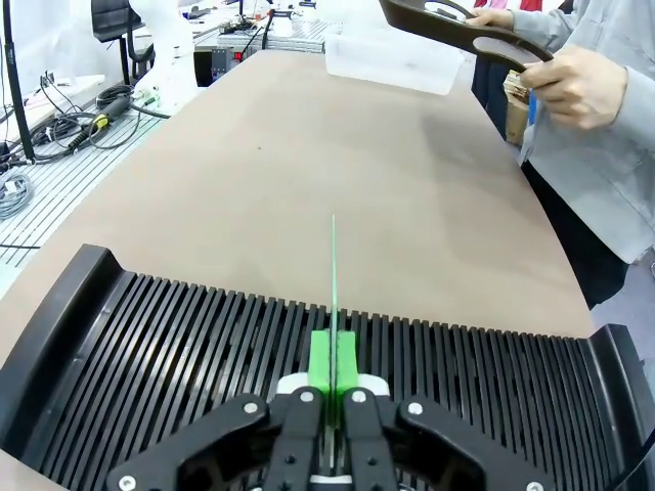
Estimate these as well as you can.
How much distance separates the camera from the surface at (525, 474) in inches?
Answer: That's 2.6 inches.
What depth would a depth sensor at the camera report for the surface at (642, 302) in inches?
Answer: The camera is 62.6 inches from the surface at (642, 302).
How far away from the viewer does the surface at (58, 469) sit in inches?
Answer: The surface at (58, 469) sits about 5.9 inches away.
camera to the surface at (462, 396) distance pls
(in inches)
Answer: I'd estimate 8.8 inches.
